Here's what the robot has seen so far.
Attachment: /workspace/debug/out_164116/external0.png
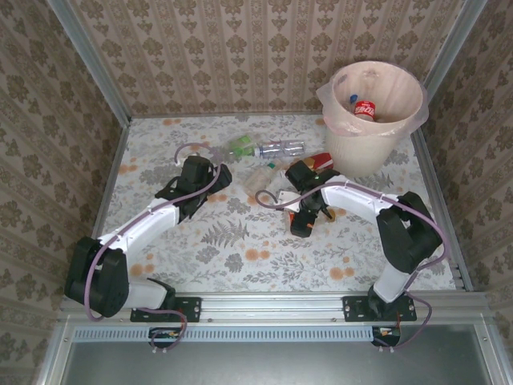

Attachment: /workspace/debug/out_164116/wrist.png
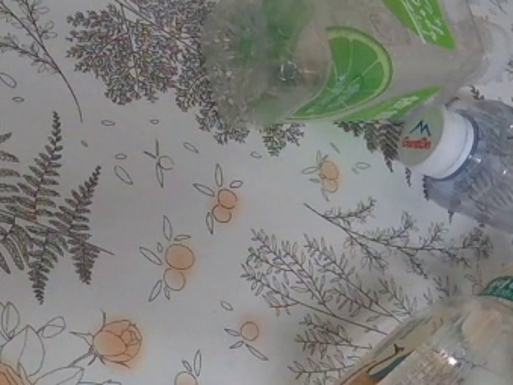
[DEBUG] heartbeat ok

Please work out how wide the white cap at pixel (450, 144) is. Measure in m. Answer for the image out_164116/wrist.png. 0.033 m
